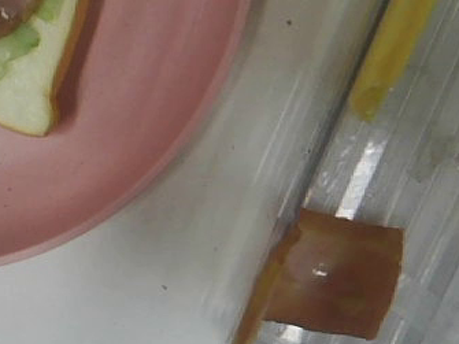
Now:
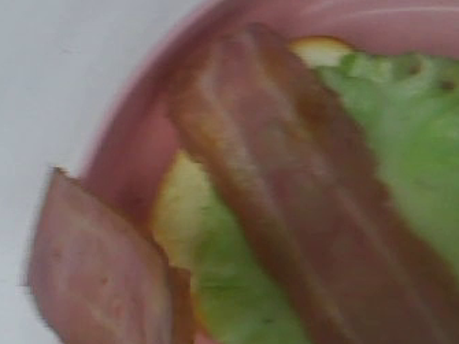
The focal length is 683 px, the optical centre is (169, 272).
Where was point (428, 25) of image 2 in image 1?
out of view
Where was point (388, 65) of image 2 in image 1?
out of view
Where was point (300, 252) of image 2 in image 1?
out of view
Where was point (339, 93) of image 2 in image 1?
out of view
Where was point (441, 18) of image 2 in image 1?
out of view
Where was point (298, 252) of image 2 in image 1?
out of view
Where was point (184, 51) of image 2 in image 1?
out of view
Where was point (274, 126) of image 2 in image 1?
out of view
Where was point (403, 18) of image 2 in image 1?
out of view
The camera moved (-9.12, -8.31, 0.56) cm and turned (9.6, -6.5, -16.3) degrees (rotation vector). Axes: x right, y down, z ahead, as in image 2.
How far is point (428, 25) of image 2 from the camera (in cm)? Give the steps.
Same point in image 1: out of view, so can't triangulate
Depth by eye ≈ 22.1 cm
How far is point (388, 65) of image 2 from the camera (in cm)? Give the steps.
Same point in image 1: out of view, so can't triangulate
Depth by eye ≈ 20.5 cm
